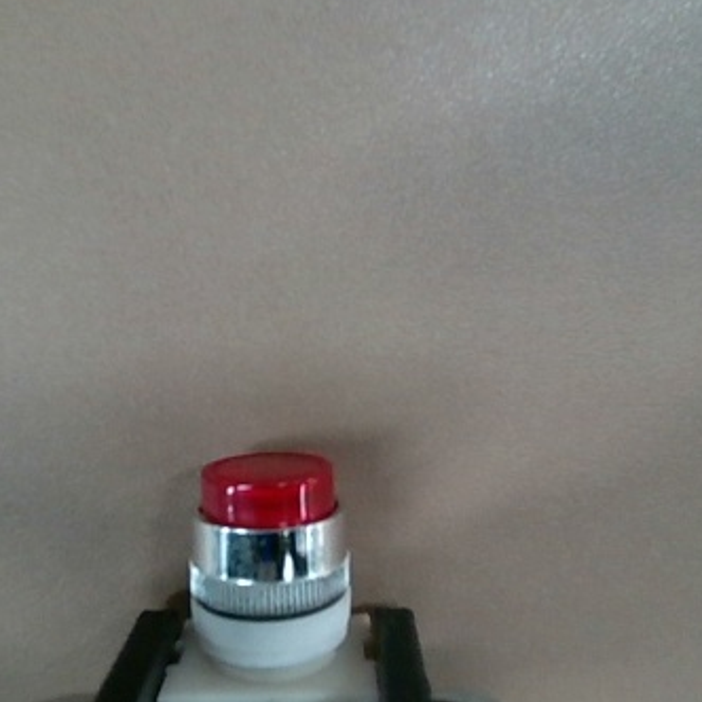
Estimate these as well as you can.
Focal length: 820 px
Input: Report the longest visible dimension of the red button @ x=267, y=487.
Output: Around 2.2cm long.
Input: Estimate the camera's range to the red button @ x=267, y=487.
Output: It's roughly 13.6cm from the lens.
